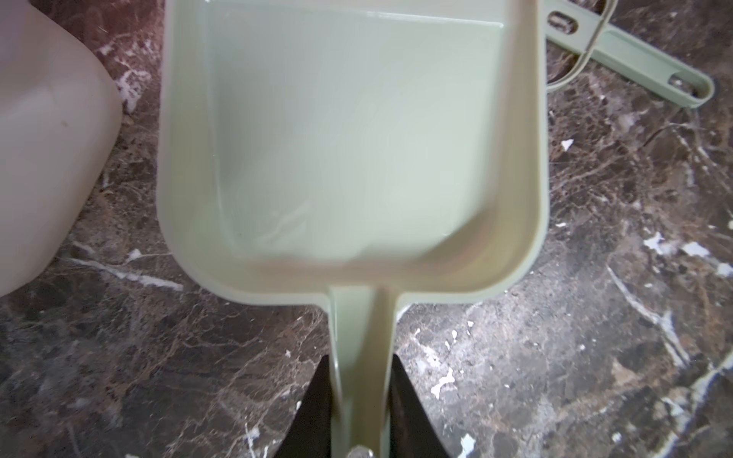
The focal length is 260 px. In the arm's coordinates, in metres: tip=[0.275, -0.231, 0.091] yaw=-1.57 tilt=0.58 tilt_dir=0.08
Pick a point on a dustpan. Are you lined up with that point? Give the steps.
Dustpan: at (352, 151)
Going straight down, the gripper lands at: (357, 370)
Gap right in the image ≈ -0.001 m
Gap up in the image ≈ 0.076 m
Image right, in the arm's axes = (cos(yaw), sin(yaw)) = (cos(-1.57), sin(-1.57)) = (0.001, -1.000)
Image up, in the arm's axes = (-sin(yaw), cos(yaw)) = (1.000, 0.001)
Move = gap right · image right + gap up · image up = -0.001 · (0.001, -1.000) + 0.076 · (1.000, 0.001) = (0.076, 0.001) m
New position = tip + move = (0.275, -0.231) + (0.076, 0.001) = (0.351, -0.230) m
Length of the move = √(0.076² + 0.001²) = 0.076 m
Lined up (within 0.02 m)? 0.076 ≥ 0.02, so no
